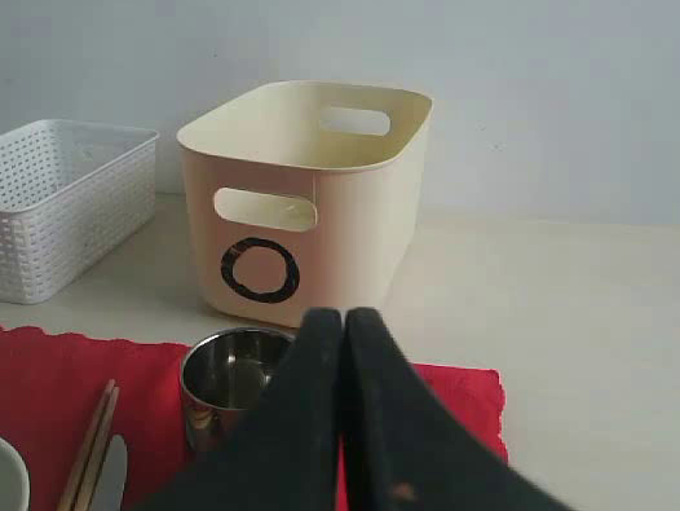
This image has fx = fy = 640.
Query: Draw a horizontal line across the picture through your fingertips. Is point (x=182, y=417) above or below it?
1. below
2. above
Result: 1
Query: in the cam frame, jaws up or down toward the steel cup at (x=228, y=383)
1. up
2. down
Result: 2
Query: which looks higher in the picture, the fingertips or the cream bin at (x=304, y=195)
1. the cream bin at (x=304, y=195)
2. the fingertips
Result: 1
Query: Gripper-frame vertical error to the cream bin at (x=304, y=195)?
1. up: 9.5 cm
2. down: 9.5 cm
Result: 2
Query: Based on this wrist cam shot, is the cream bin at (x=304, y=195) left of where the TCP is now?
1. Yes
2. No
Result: 1
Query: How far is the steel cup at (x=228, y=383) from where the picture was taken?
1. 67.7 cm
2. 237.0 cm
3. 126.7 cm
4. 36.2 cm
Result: 4
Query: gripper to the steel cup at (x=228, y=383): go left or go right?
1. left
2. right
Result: 1
